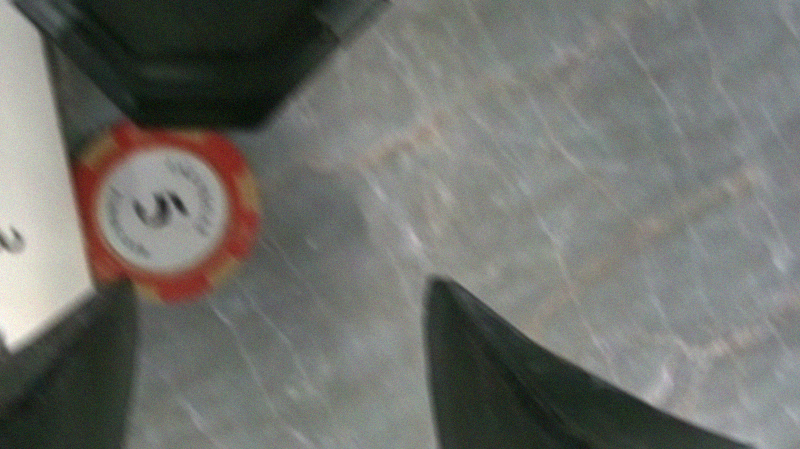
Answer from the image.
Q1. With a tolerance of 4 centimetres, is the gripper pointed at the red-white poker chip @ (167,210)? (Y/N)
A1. Y

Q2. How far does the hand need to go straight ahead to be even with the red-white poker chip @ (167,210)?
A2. ~2.4 centimetres

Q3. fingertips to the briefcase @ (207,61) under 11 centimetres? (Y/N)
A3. Y

